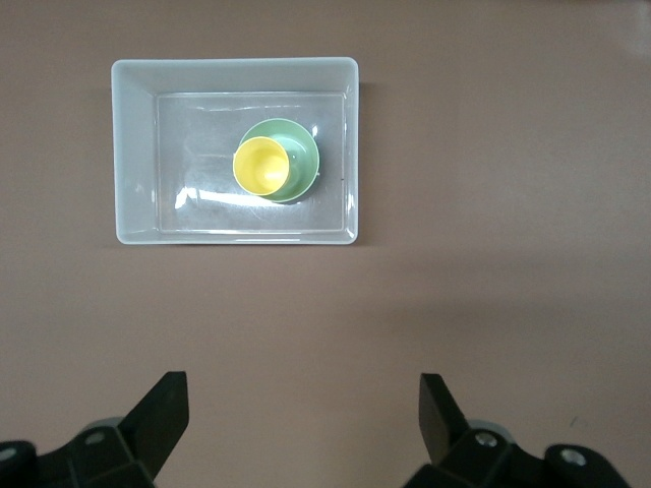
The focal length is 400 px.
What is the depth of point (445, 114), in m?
0.606
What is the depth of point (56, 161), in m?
0.612
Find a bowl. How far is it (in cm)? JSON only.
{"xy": [303, 154], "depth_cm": 59.2}
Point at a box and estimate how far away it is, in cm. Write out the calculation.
Pixel: (132, 154)
Opposite edges: (235, 60), (235, 243)
Size in pixels = 243 - 60 = 183 px
Real size ≈ 25.5 cm
Depth = focal length * real size / size in pixels = 400 * 25.5 / 183 = 55.7 cm
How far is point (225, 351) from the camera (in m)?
0.627
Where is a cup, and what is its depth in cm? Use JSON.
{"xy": [260, 165], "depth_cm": 54.4}
